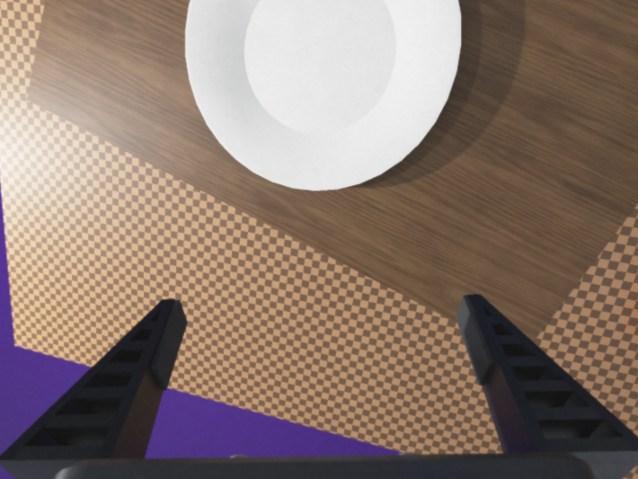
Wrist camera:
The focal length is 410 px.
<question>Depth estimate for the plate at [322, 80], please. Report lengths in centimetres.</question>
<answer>37.8 centimetres</answer>
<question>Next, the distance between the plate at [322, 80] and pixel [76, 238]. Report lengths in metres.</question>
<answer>0.344 metres</answer>
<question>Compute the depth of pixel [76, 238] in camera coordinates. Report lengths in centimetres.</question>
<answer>48.9 centimetres</answer>
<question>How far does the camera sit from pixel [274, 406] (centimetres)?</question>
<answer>49.1 centimetres</answer>
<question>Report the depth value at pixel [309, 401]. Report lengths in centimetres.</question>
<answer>47.9 centimetres</answer>
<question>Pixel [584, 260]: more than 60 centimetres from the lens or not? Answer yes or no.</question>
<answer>no</answer>
